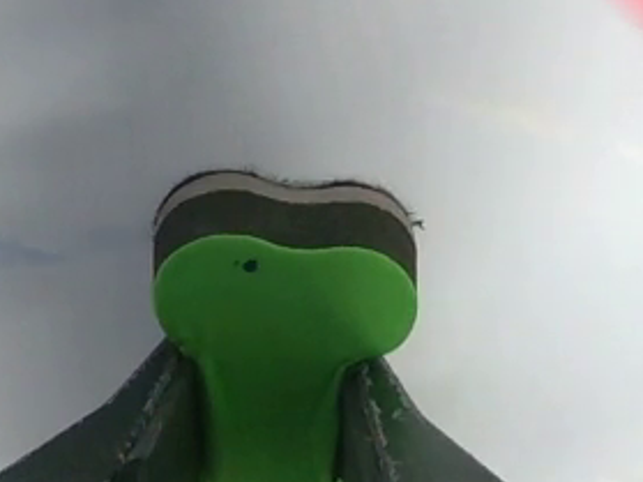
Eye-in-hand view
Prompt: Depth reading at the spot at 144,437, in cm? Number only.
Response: 9.9

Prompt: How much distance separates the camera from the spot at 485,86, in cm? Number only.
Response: 14.3

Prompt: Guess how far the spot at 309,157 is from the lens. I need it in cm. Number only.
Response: 14.5

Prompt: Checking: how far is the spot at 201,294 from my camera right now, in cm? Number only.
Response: 12.4

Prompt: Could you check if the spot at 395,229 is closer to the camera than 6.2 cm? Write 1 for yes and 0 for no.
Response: 0

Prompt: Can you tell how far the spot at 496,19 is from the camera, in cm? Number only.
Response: 13.7

